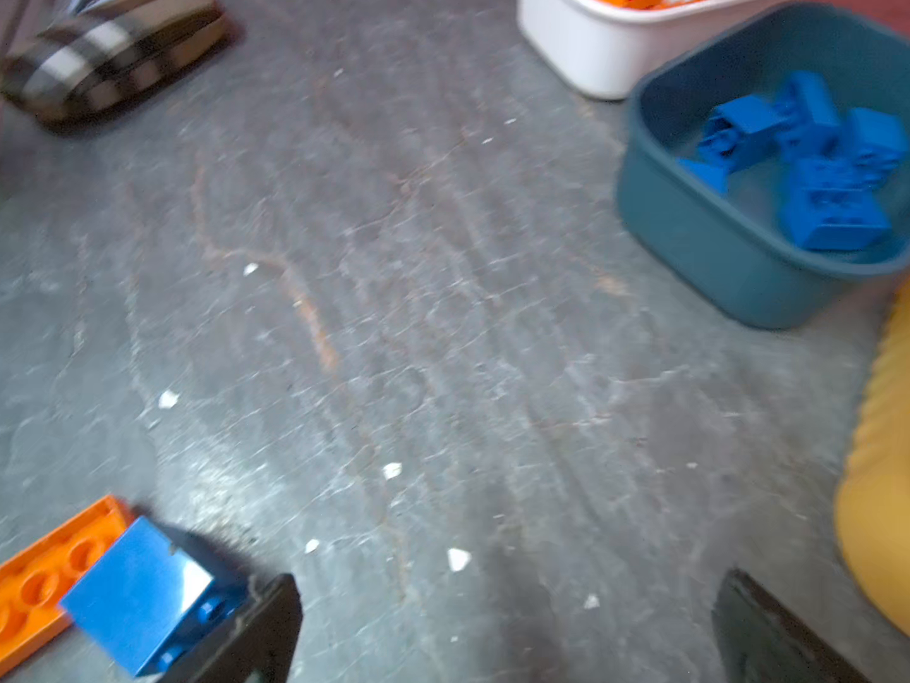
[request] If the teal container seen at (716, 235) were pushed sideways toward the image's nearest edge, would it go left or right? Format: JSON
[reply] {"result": "right"}
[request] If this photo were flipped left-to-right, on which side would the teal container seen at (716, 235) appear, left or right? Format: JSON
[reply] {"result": "left"}
